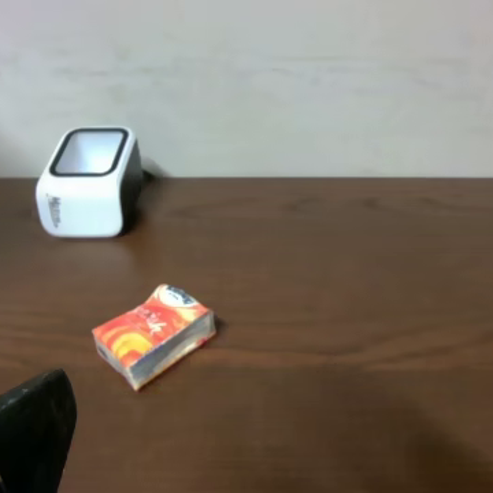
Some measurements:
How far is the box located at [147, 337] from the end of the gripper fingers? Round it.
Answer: 9 in
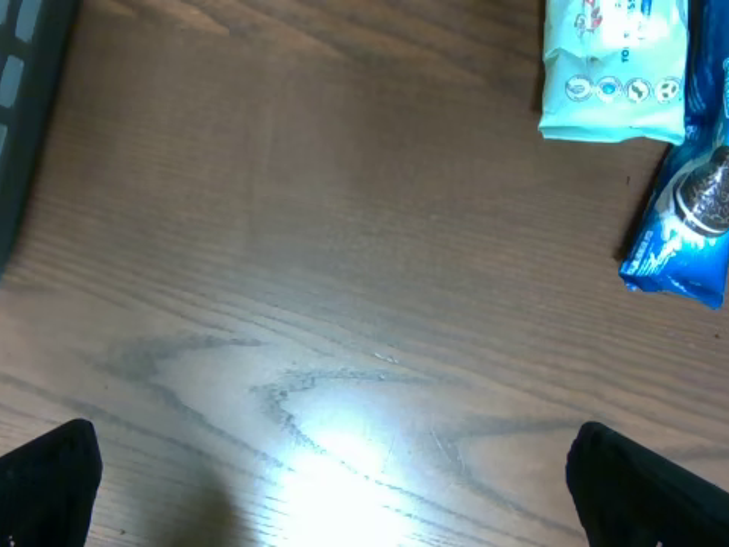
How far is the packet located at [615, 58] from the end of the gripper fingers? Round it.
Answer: 11 in
